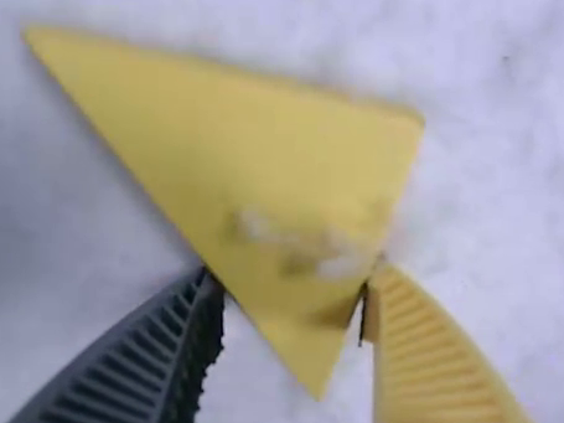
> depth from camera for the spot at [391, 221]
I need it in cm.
roughly 11.3 cm
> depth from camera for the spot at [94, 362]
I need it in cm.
roughly 9.4 cm
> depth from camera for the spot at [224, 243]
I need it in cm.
roughly 11.4 cm
